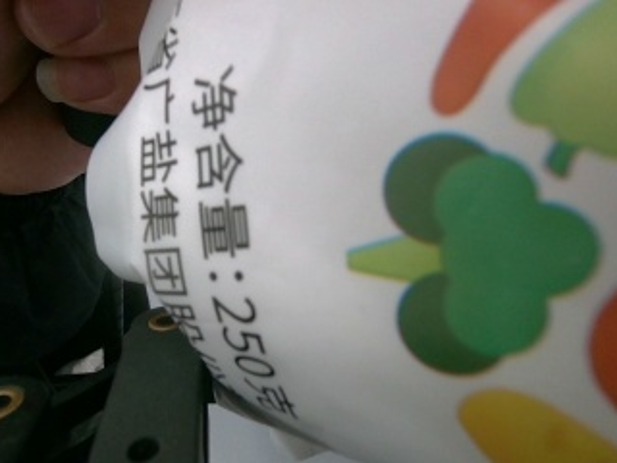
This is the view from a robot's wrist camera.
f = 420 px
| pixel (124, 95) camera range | 110 mm |
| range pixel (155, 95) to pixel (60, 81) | 53 mm |
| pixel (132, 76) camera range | 108 mm |
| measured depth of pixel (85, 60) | 103 mm |
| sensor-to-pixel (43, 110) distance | 119 mm |
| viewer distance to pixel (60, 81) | 104 mm |
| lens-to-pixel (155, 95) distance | 71 mm |
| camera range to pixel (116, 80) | 108 mm |
